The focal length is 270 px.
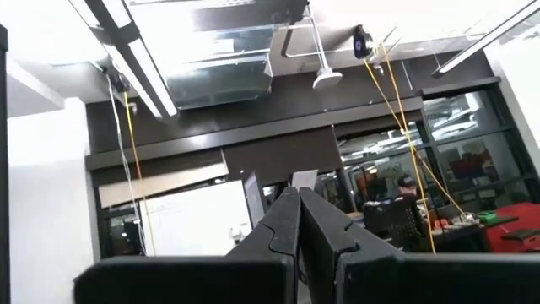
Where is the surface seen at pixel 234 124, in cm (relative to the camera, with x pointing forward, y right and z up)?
(364.7, -54.1, 36.3)

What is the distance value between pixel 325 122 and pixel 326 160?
539 mm

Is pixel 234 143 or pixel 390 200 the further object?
pixel 234 143

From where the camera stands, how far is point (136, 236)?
10.973ft

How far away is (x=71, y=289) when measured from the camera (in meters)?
2.78

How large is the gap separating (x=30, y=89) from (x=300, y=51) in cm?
303.0

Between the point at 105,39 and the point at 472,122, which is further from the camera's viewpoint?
the point at 472,122

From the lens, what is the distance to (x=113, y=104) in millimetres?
3485

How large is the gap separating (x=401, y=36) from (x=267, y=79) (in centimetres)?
200.2

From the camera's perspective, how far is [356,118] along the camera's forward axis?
12.593ft

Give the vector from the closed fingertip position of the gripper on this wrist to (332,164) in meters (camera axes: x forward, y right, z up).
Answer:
(3.554, 0.748, -0.149)

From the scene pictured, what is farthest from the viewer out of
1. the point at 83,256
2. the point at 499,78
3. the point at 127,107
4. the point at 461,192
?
the point at 499,78

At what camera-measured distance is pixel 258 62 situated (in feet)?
9.36

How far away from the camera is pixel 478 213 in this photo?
2663mm

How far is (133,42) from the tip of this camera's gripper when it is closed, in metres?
1.70

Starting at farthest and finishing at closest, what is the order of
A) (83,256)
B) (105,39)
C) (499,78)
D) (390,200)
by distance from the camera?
(499,78)
(83,256)
(390,200)
(105,39)

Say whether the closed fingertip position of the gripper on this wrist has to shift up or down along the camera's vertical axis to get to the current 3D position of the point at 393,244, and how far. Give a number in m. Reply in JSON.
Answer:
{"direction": "down", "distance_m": 0.725}

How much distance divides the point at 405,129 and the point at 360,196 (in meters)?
1.20

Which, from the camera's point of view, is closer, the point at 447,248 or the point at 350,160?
the point at 447,248

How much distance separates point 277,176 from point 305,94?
4.043 feet

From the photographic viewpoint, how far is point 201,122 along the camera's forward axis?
11.849 ft

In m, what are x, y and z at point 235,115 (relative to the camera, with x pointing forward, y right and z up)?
(3.681, -0.534, 0.491)

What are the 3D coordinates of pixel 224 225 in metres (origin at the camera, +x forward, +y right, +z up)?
(3.139, -0.583, -0.844)

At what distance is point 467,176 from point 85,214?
17.185 ft

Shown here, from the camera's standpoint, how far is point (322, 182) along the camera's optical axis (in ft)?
11.89

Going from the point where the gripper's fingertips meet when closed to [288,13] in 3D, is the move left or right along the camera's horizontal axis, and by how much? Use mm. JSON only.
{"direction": "right", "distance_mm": 87}

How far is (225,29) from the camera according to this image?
225.2cm
